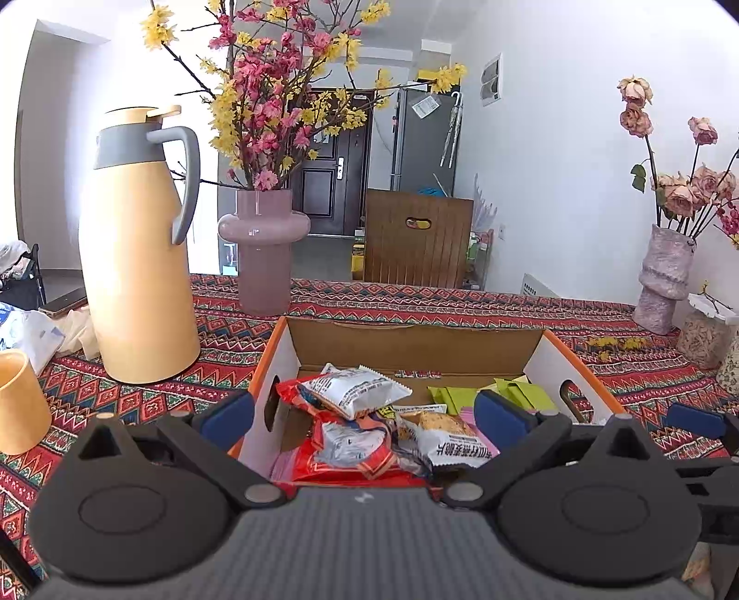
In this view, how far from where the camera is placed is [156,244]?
1.005 ft

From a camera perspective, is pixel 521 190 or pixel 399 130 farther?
pixel 399 130

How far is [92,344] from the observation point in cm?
35.9

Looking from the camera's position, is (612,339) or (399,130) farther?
(399,130)

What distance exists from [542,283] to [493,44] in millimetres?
1768

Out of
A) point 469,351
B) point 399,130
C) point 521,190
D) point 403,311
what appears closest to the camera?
point 469,351

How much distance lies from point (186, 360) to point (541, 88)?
1832 mm

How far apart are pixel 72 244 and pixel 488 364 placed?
3832mm

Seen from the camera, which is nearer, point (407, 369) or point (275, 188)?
point (407, 369)

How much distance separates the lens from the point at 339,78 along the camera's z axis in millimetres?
3676

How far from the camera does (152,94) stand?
2058 mm

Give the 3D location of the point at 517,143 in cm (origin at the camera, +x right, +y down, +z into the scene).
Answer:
(85.0, -91.8, 163.6)

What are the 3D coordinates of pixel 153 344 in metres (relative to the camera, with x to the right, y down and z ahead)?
(-0.236, 0.041, 0.332)

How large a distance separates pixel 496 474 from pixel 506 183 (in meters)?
2.080

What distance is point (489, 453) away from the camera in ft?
0.728

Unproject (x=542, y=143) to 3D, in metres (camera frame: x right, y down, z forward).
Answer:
(0.852, -0.789, 1.361)

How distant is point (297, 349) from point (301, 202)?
4615 mm

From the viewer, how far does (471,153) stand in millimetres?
2463

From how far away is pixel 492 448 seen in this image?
23.2cm

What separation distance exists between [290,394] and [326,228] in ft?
15.345

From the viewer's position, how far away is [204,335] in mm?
460

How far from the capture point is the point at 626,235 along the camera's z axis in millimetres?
857

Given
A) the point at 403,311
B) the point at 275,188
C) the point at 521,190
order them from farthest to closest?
the point at 521,190 > the point at 403,311 > the point at 275,188
